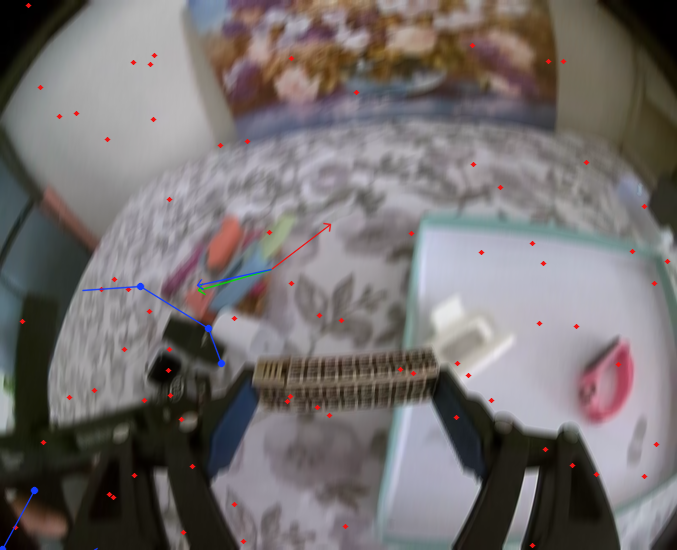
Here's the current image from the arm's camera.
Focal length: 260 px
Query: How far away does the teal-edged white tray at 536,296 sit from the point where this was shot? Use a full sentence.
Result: The camera sees the teal-edged white tray at 536,296 at a depth of 16.6 centimetres.
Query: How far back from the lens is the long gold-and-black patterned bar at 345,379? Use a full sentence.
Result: The camera is separated from the long gold-and-black patterned bar at 345,379 by 9.8 centimetres.
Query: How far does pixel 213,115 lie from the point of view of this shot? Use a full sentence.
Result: Pixel 213,115 sits 43.9 centimetres from the camera.
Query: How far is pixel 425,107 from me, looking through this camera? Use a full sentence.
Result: The distance between the lens and pixel 425,107 is 31.8 centimetres.
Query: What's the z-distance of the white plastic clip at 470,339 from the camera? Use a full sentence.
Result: The camera is separated from the white plastic clip at 470,339 by 14.4 centimetres.
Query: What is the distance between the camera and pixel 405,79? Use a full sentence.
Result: Pixel 405,79 has a depth from the camera of 28.8 centimetres.
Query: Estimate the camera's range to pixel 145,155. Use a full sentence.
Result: The range from the camera to pixel 145,155 is 51.4 centimetres.
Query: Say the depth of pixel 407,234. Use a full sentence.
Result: The distance from the camera to pixel 407,234 is 22.7 centimetres.
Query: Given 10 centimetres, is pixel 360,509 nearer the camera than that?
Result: No.
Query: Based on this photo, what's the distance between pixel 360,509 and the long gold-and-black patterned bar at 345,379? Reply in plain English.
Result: Straight-line distance, pixel 360,509 to the long gold-and-black patterned bar at 345,379: 11.4 centimetres.
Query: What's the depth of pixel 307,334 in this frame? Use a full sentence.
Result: In camera coordinates, pixel 307,334 has a depth of 20.5 centimetres.
